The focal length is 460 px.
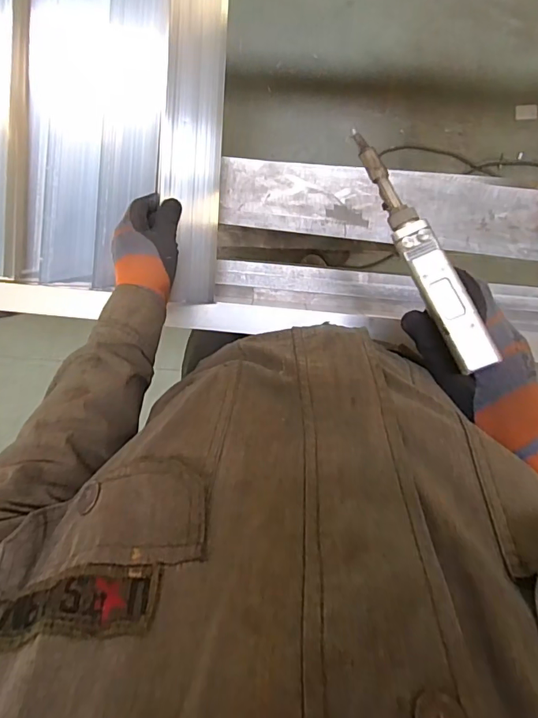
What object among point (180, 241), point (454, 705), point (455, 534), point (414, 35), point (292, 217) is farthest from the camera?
point (414, 35)

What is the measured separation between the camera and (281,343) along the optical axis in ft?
1.32

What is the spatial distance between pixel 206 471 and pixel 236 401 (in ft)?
0.22

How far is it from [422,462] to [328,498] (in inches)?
2.40

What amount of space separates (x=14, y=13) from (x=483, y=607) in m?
0.73

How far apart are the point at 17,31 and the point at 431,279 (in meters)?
0.60

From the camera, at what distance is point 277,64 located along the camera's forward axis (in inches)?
47.63

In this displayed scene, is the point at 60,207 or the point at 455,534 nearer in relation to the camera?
the point at 455,534

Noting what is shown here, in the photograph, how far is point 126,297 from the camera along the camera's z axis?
49.2 cm

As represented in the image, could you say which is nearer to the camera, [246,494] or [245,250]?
[246,494]

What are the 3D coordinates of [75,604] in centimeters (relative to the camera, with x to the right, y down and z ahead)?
(-9.0, 10.3, 24.1)

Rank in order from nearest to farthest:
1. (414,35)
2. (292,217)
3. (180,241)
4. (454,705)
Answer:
(454,705), (180,241), (292,217), (414,35)

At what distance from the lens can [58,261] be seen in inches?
24.48

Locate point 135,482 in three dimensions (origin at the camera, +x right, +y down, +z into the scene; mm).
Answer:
(-76, 60, 279)

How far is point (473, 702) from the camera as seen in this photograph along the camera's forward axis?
0.20 m

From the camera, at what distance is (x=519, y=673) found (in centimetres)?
22.7

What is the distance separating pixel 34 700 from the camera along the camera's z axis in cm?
21.8

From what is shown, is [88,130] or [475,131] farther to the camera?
[475,131]

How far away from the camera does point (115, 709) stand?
0.22m

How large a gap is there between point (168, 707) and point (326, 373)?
19.8 cm

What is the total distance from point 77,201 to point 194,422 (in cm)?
44.1

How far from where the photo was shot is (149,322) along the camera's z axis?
500 millimetres

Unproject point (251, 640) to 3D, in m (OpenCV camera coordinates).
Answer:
(-0.009, 0.106, 0.223)
